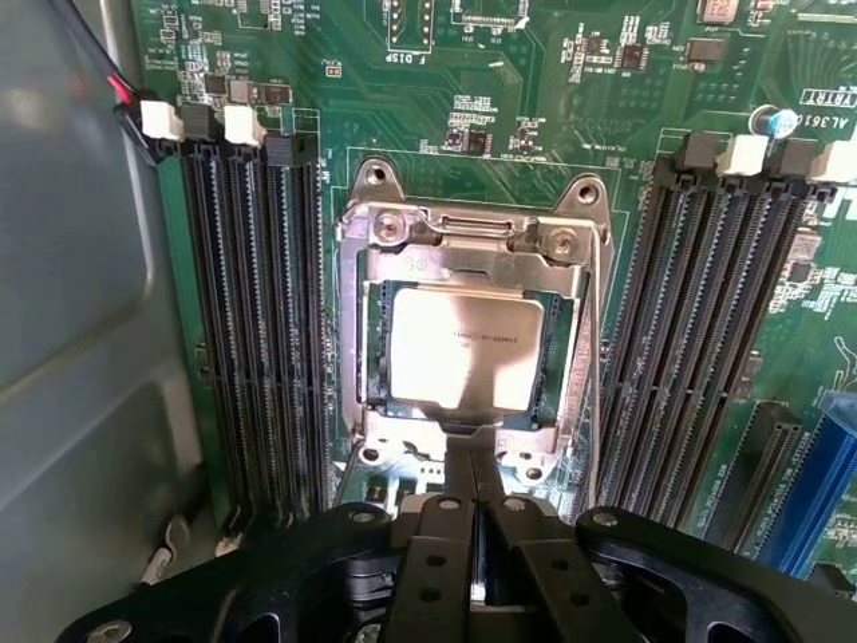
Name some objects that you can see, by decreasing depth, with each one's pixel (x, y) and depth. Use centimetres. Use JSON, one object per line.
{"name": "black RAM slot", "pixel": [666, 425], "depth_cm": 16.4}
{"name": "blue expansion slot", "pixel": [829, 465], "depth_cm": 15.7}
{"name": "black RAM slot", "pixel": [279, 287], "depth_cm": 15.7}
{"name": "black RAM slot", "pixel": [672, 375], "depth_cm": 15.6}
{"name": "metal CPU socket", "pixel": [466, 352], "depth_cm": 15.5}
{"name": "black expansion slot", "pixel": [771, 434], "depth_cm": 15.5}
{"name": "black RAM slot", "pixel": [239, 248], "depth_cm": 15.2}
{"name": "black expansion slot", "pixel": [249, 209], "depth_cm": 15.0}
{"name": "black RAM slot", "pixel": [252, 205], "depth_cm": 14.8}
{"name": "black RAM slot", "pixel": [664, 281], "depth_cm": 14.5}
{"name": "black RAM slot", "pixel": [300, 185], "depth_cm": 14.4}
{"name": "black RAM slot", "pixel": [202, 170], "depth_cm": 14.3}
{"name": "black RAM slot", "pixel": [695, 244], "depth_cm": 13.9}
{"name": "black RAM slot", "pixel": [662, 213], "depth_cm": 13.7}
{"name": "black RAM slot", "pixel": [781, 227], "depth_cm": 13.3}
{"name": "black RAM slot", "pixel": [749, 210], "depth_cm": 13.3}
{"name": "blue silver capacitor", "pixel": [771, 121], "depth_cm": 12.0}

